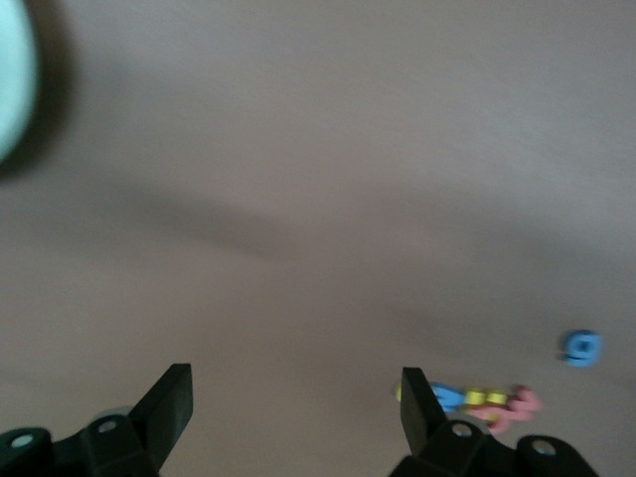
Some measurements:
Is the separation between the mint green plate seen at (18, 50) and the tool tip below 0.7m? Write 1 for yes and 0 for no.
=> 1
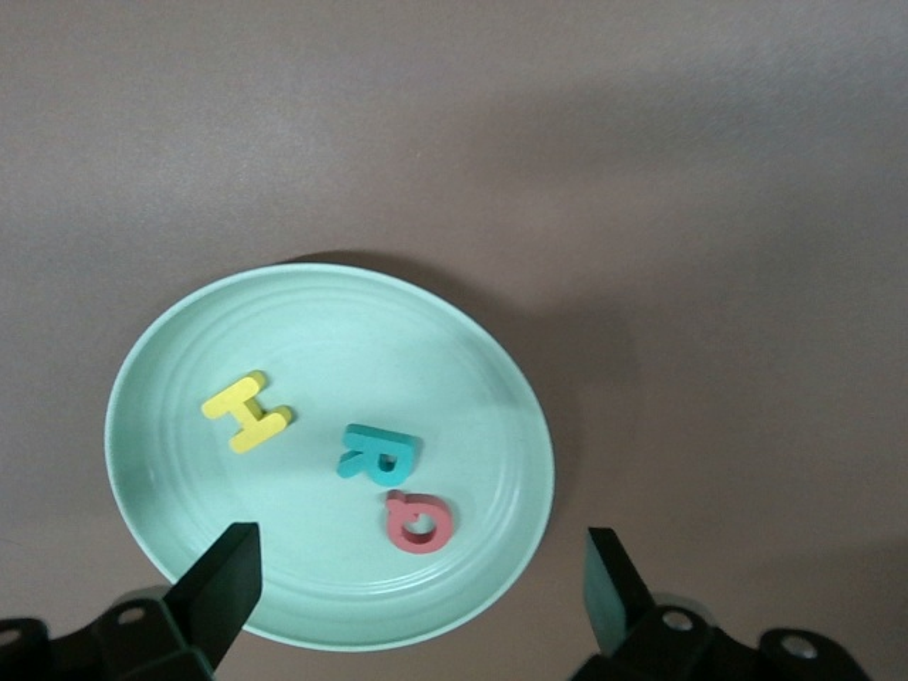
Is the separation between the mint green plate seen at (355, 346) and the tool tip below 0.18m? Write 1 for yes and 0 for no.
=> 1
